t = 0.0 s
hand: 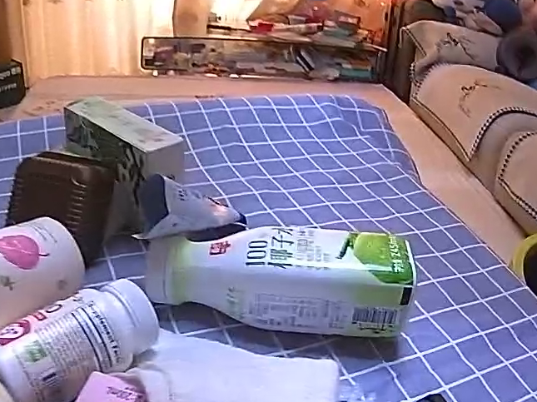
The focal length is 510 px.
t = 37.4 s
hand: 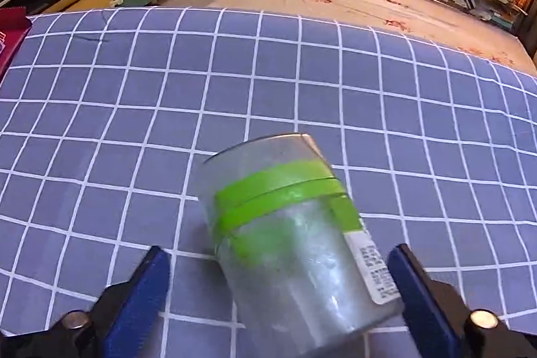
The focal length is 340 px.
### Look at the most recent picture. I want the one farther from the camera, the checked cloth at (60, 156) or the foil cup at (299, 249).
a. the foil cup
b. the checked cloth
b. the checked cloth

